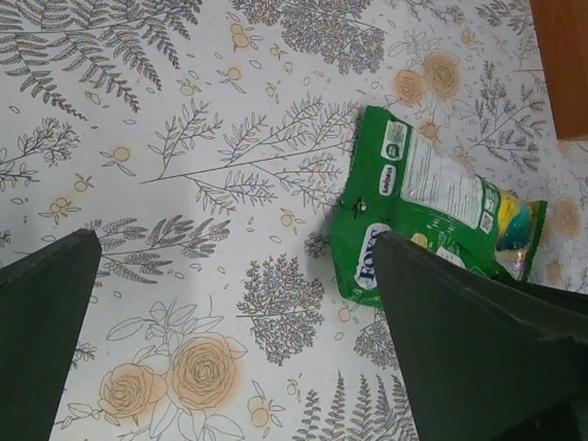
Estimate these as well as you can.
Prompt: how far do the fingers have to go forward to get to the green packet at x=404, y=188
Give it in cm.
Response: 10.9

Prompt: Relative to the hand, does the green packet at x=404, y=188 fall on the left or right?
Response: right

